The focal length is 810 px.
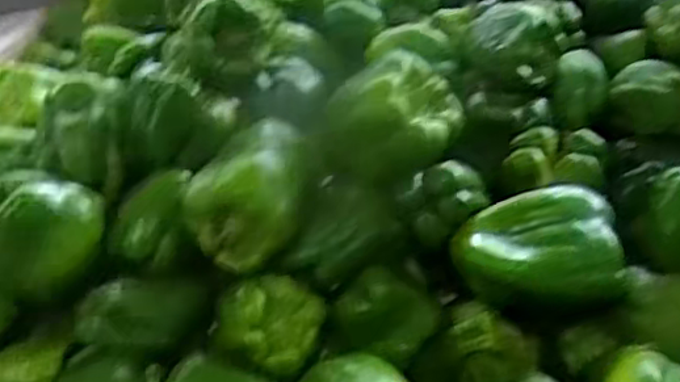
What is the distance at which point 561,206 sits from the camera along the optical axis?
0.596 meters

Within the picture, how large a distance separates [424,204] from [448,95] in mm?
101

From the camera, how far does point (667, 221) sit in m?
0.618

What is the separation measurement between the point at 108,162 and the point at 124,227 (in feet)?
0.202

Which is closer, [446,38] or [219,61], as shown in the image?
[219,61]

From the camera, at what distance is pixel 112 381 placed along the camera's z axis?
55.4 cm

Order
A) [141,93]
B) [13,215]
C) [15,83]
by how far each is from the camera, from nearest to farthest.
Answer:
[13,215], [141,93], [15,83]

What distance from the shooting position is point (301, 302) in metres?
0.574

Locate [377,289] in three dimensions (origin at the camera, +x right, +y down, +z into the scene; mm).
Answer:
(27, 71, 590)

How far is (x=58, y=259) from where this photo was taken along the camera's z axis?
0.586 m

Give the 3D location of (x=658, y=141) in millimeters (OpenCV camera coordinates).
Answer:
(274, -43, 678)

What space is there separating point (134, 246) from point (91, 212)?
0.039 metres

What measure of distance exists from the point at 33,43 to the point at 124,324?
0.583 m

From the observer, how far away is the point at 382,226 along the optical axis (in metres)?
0.599

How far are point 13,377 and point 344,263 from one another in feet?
0.775

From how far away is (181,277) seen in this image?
0.621 metres

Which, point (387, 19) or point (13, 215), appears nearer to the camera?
point (13, 215)

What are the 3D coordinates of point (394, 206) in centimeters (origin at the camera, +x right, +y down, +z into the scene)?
(4.0, 1.2, 60.0)

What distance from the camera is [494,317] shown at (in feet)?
2.103

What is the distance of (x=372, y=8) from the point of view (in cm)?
74.4

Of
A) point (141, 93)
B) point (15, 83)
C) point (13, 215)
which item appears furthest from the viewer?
point (15, 83)

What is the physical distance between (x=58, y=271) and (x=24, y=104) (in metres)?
0.185

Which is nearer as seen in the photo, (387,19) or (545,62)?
(545,62)
